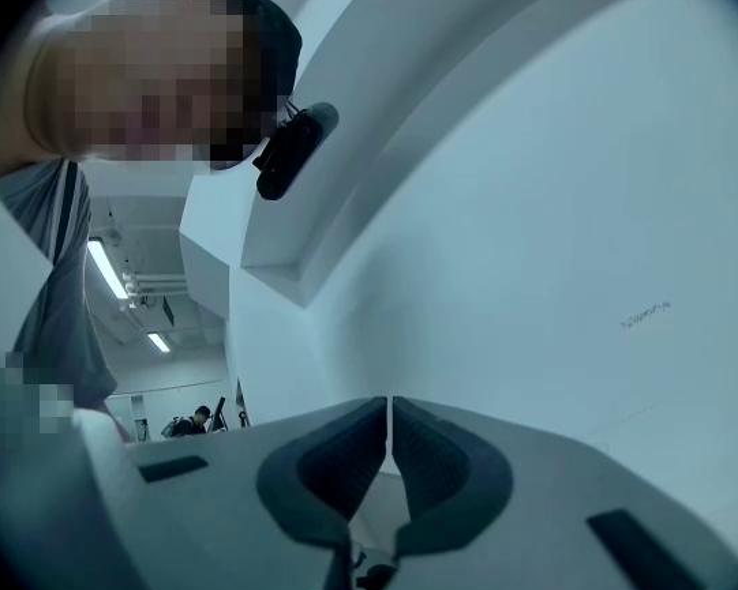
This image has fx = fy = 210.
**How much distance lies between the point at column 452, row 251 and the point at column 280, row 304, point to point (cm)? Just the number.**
46.1

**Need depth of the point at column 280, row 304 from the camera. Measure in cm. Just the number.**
53.6

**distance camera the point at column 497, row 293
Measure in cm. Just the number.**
19.2

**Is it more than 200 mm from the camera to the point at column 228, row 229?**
Yes.

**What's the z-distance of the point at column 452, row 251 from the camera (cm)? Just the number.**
23.1

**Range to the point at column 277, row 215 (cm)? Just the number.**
42.4

